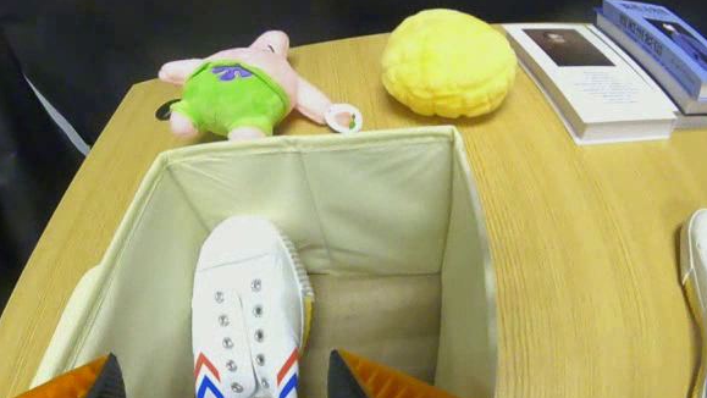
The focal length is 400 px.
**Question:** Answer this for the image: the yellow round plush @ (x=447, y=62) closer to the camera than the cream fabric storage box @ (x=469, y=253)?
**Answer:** no

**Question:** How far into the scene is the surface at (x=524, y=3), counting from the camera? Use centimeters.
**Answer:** It's about 66.3 centimeters away.

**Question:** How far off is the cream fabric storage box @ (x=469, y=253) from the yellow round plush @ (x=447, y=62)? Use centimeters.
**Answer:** It comes to 28.5 centimeters.

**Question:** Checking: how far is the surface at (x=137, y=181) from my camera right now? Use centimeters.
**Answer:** It's 50.5 centimeters away.

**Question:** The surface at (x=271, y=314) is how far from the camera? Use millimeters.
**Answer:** That's 223 millimeters.

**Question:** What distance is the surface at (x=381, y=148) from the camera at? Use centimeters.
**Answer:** Somewhere near 23.8 centimeters.

